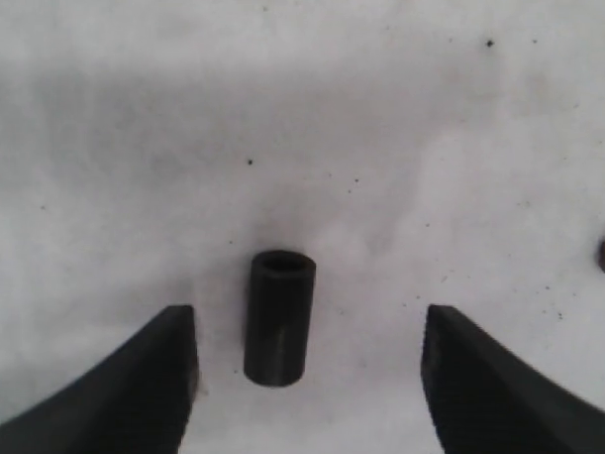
What's the range from the camera to the spot at pixel (269, 44)? Approximately 12 centimetres.
What's the z-distance of the loose black sleeve at (280, 319) from the camera? Approximately 13 centimetres.
Roughly how far is the loose black sleeve at (280, 319) from the spot at pixel (292, 388) in the actual scene? Approximately 4 centimetres.
